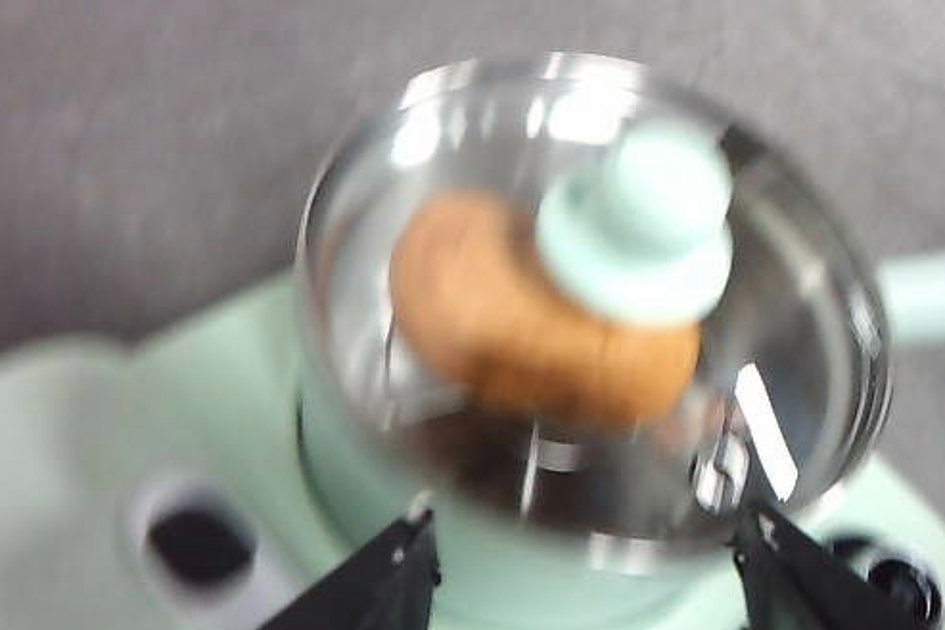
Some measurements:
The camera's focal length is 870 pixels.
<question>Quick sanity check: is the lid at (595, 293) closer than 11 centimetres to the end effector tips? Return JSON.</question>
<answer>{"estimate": true}</answer>
